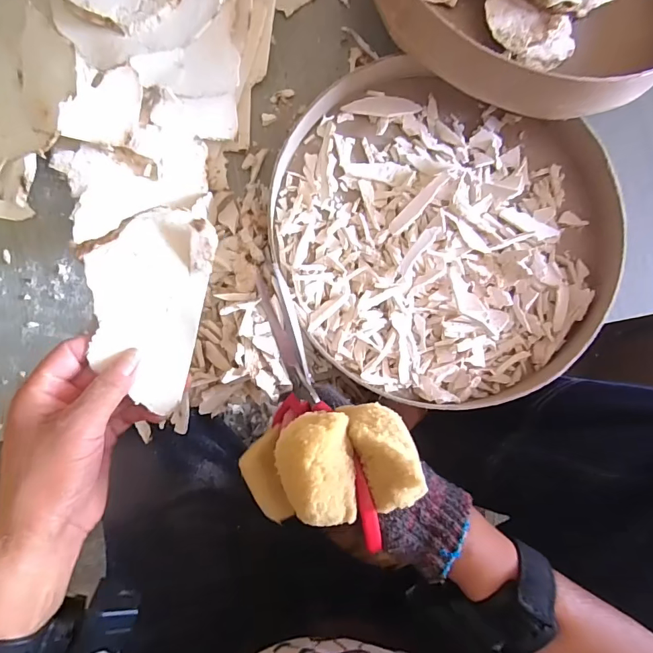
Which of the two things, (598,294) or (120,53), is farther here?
(598,294)

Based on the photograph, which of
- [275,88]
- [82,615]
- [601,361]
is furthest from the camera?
[601,361]

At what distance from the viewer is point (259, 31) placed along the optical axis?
37.5cm

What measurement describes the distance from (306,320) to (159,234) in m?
0.128

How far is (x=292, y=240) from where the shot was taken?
378 millimetres

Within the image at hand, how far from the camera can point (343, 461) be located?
227 mm

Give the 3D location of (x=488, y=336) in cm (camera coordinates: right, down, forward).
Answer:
(14.3, 0.9, 37.4)

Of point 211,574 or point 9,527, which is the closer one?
point 9,527

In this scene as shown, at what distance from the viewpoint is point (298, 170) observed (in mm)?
382

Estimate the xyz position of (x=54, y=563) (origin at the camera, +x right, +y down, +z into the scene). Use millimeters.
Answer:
(-150, 131, 232)

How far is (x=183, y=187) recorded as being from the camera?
1.176 ft

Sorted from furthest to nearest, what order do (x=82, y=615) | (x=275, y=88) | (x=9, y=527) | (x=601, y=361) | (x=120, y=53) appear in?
1. (x=601, y=361)
2. (x=275, y=88)
3. (x=120, y=53)
4. (x=82, y=615)
5. (x=9, y=527)

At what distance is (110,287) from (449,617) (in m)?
0.307

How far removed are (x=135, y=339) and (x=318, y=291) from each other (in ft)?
0.494

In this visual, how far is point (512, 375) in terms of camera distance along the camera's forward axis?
0.381 m

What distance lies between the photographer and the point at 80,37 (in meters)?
0.280

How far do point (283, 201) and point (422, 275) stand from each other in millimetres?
139

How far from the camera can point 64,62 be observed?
29.1 cm

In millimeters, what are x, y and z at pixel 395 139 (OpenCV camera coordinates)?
(64, -174, 392)

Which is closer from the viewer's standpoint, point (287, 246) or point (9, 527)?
point (9, 527)

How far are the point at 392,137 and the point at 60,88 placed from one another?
26.5 cm

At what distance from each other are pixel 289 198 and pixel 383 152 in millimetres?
97

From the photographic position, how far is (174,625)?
35.0cm
